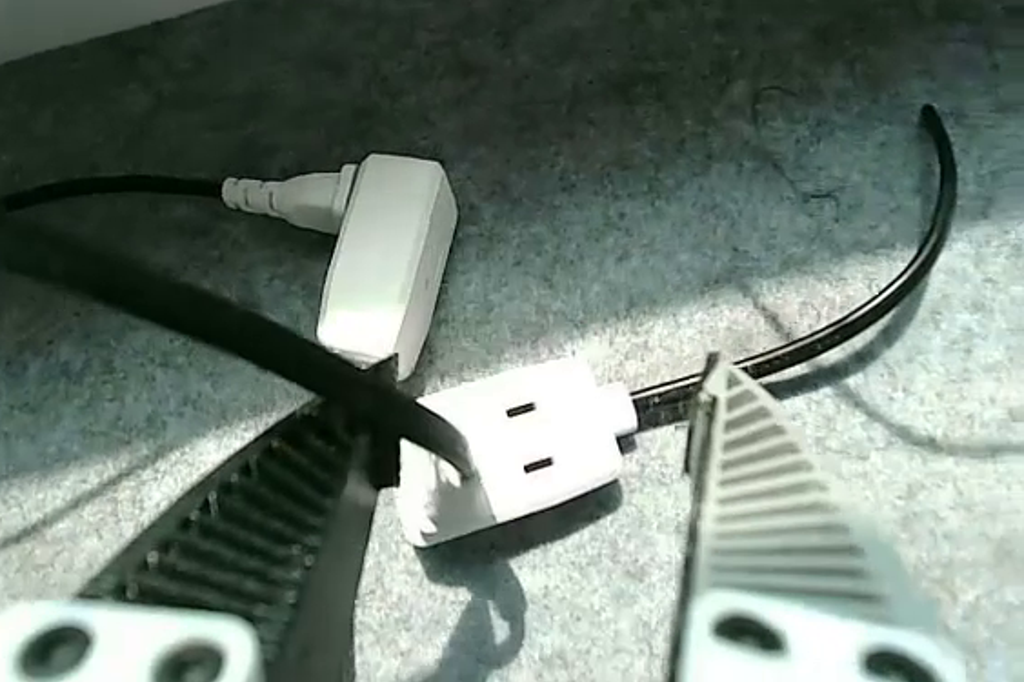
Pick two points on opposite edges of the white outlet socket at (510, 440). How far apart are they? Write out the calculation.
Physical size ~ 3.1 cm
Endpoints: (490, 376), (533, 513)
Apparent size = sqrt((533 - 490)**2 + (513 - 376)**2) = 144 px
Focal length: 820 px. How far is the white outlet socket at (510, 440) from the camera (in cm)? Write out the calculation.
Distance from the camera = focal length * physical size / apparent size = 820 * 3.1 / 144 = 17.7 cm
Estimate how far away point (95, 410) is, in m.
0.210
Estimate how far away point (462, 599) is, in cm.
18.3
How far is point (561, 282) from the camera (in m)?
0.208
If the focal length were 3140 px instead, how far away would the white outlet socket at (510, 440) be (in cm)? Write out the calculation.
Distance from the camera = focal length * physical size / apparent size = 3140 * 3.1 / 144 = 67.6 cm
